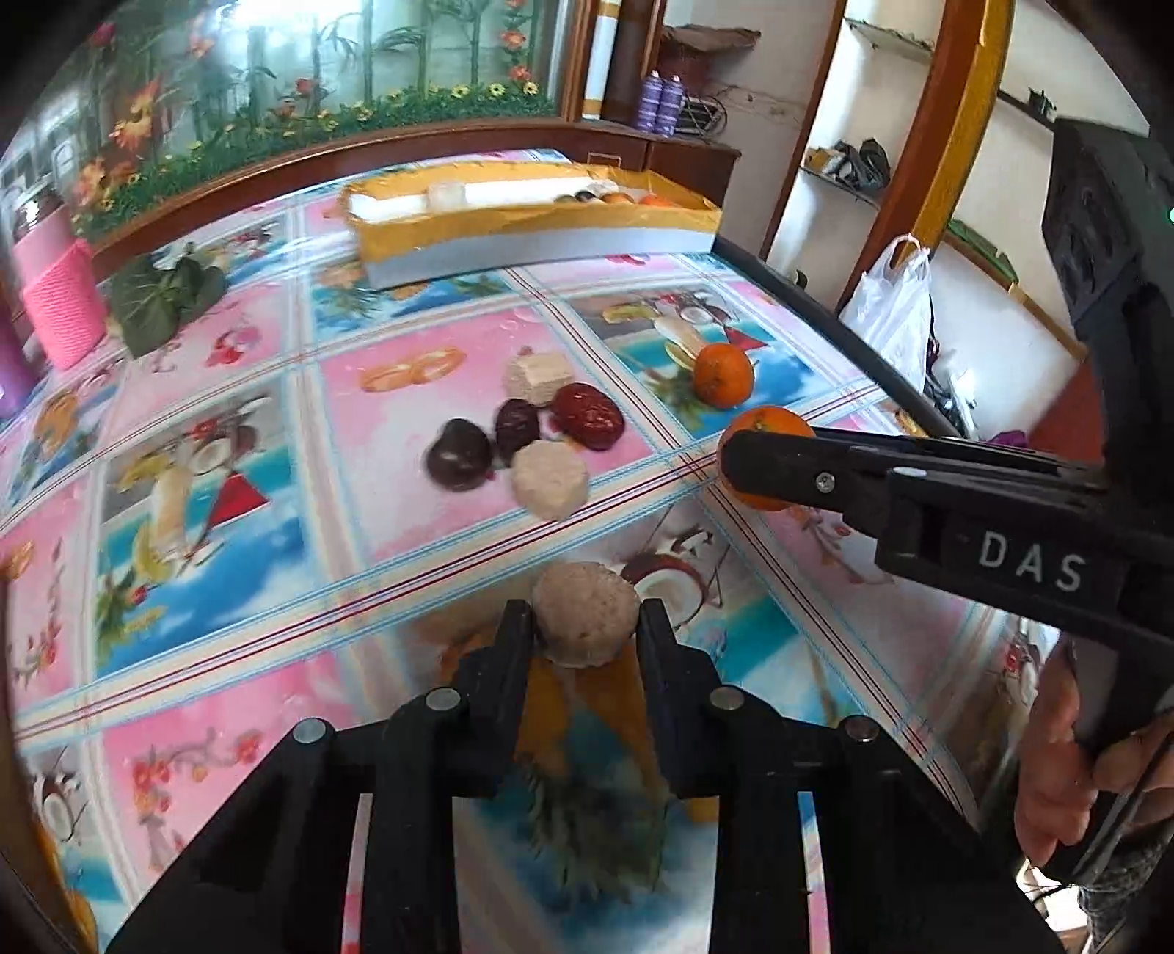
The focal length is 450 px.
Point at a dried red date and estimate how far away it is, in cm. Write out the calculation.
Pixel: (585, 412)
Edge pixels: (556, 394), (620, 437)
Apparent span = √((620 - 556)² + (437 - 394)²) = 77 px
Physical span ≈ 3.2 cm
Distance = focal length · physical span / apparent span = 450 · 3.2 / 77 = 18.7 cm
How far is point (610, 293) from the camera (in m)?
0.270
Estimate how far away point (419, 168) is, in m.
0.325
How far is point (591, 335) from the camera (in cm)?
23.8
